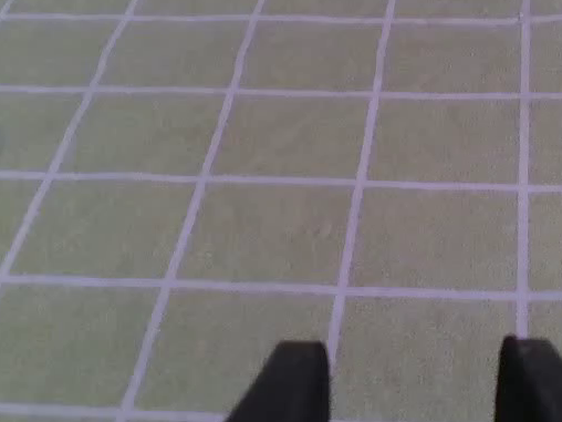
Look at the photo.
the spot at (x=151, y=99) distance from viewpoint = 13.3 in.
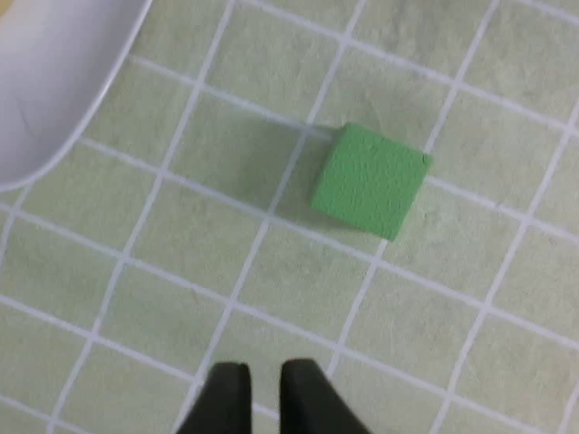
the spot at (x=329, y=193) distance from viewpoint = 10.3 in.
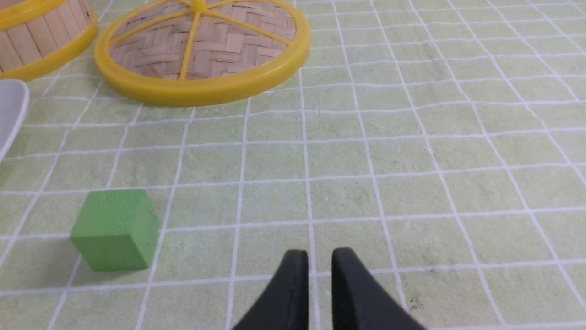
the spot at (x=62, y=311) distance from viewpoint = 9.2 in.
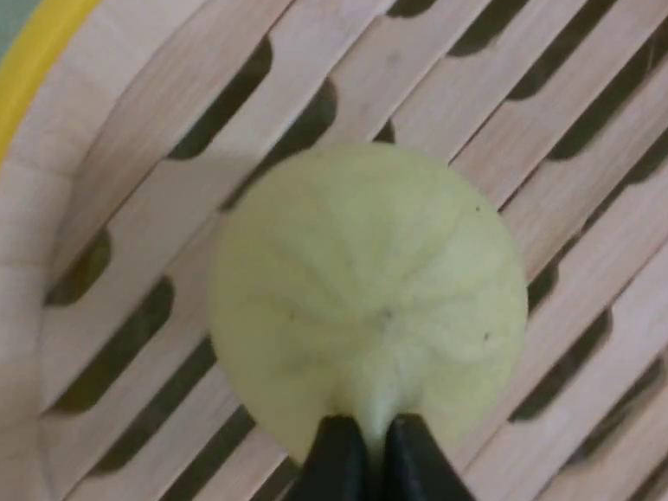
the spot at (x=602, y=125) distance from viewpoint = 6.2 in.
